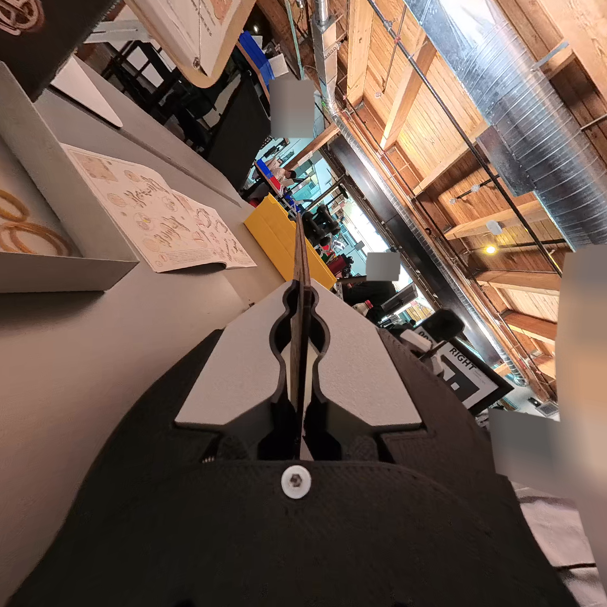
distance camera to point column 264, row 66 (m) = 2.00
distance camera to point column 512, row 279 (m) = 4.86
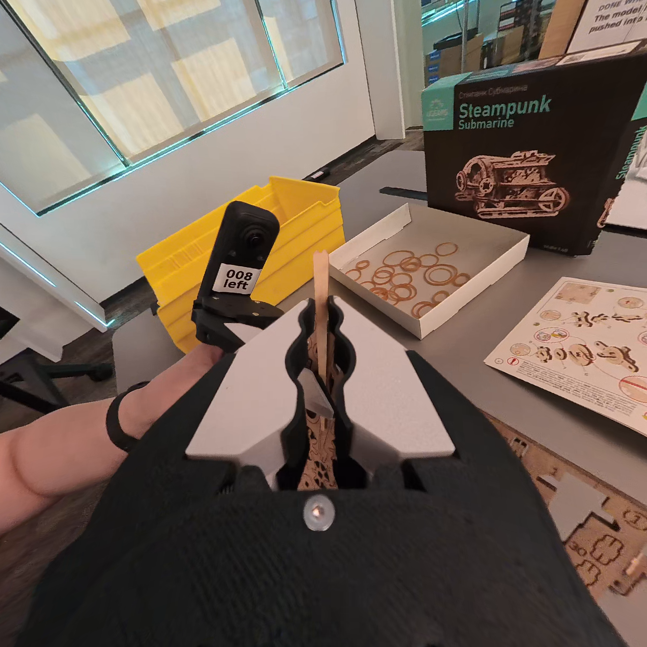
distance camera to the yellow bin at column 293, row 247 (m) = 0.37
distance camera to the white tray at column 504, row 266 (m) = 0.31
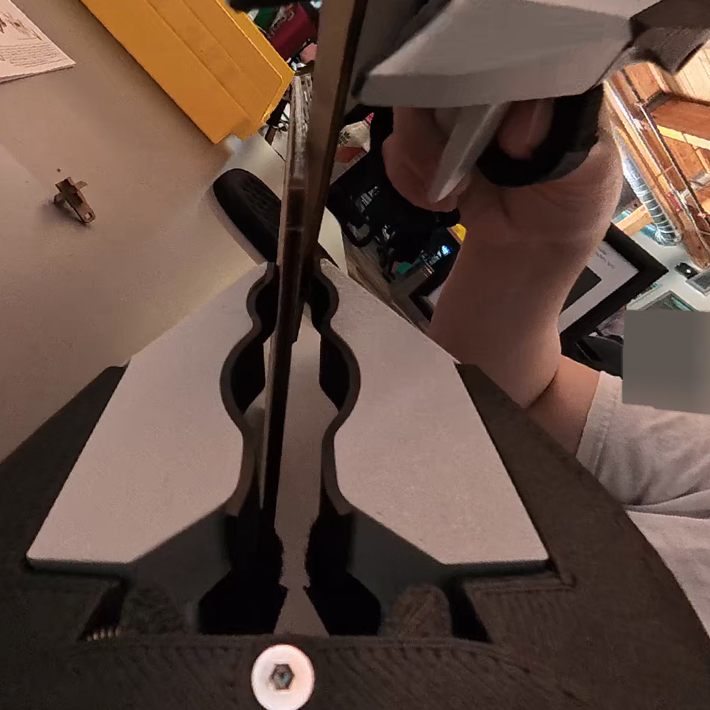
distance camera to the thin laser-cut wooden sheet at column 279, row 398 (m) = 0.14
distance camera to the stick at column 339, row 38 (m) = 0.09
